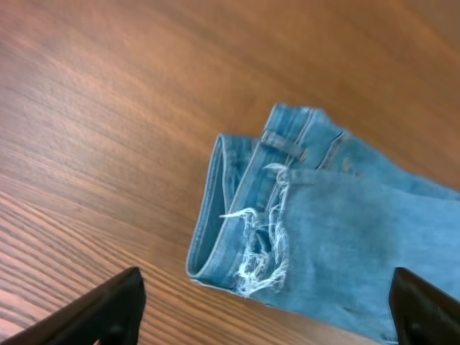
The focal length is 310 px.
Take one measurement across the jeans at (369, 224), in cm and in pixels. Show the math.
Physical span ≈ 21.1 cm
Opposite edges: (337, 326), (390, 162)
Apparent span = √((390 − 337)² + (326 − 162)²) = 172 px
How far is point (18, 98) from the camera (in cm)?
29.1
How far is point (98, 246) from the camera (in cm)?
29.9
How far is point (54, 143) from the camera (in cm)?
29.6
